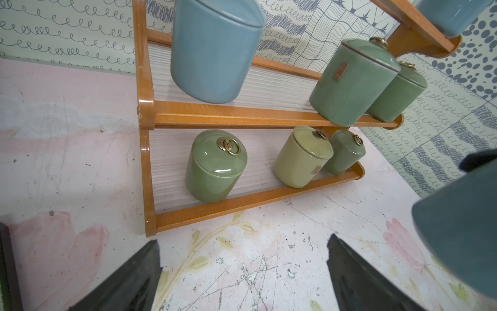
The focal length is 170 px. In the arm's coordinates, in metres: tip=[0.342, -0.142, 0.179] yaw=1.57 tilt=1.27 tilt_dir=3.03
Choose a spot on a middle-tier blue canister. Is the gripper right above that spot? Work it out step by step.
Middle-tier blue canister: at (215, 51)
Going straight down, the gripper lands at: (196, 296)
Error right in the image ≈ -0.042 m (as if seen from straight overhead; perspective puts the point's pixel right of the landing spot)
Error up in the image ≈ 0.116 m
Image right, in the arm's axes = (cos(yaw), sin(yaw)) = (cos(1.57), sin(1.57)) = (0.001, 1.000)
Image up, in the arm's axes = (-sin(yaw), cos(yaw)) = (-1.000, 0.001)
Move = error right × image right + error up × image up = -0.042 × (0.001, 1.000) + 0.116 × (-1.000, 0.001) = (-0.116, -0.042) m
New position = tip + move = (0.342, -0.142) + (-0.116, -0.042) = (0.226, -0.184) m
Length of the move = √((-0.116)² + (-0.042)²) = 0.123 m
Lined up (within 0.02 m)? 0.123 ≥ 0.02, so no
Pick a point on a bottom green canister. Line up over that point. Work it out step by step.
Bottom green canister: at (215, 167)
Going straight down, the gripper lands at: (196, 296)
Error right in the image ≈ -0.014 m (as if seen from straight overhead; perspective puts the point's pixel right of the landing spot)
Error up in the image ≈ 0.102 m
Image right, in the arm's axes = (cos(yaw), sin(yaw)) = (cos(1.57), sin(1.57)) = (0.001, 1.000)
Image up, in the arm's axes = (-sin(yaw), cos(yaw)) = (-1.000, 0.001)
Move = error right × image right + error up × image up = -0.014 × (0.001, 1.000) + 0.102 × (-1.000, 0.001) = (-0.102, -0.014) m
New position = tip + move = (0.342, -0.142) + (-0.102, -0.014) = (0.240, -0.156) m
Length of the move = √((-0.102)² + (-0.014)²) = 0.103 m
Lined up before the move (within 0.02 m)? 0.103 ≥ 0.02, so no
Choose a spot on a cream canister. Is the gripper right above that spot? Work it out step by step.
Cream canister: at (302, 157)
Going straight down, the gripper lands at: (196, 296)
Error right in the image ≈ 0.128 m
Error up in the image ≈ 0.168 m
Image right, in the arm's axes = (cos(yaw), sin(yaw)) = (cos(1.57), sin(1.57)) = (0.001, 1.000)
Image up, in the arm's axes = (-sin(yaw), cos(yaw)) = (-1.000, 0.001)
Move = error right × image right + error up × image up = 0.128 × (0.001, 1.000) + 0.168 × (-1.000, 0.001) = (-0.168, 0.128) m
New position = tip + move = (0.342, -0.142) + (-0.168, 0.128) = (0.174, -0.014) m
Length of the move = √((-0.168)² + 0.128²) = 0.211 m
Lined up (within 0.02 m)? 0.211 ≥ 0.02, so no
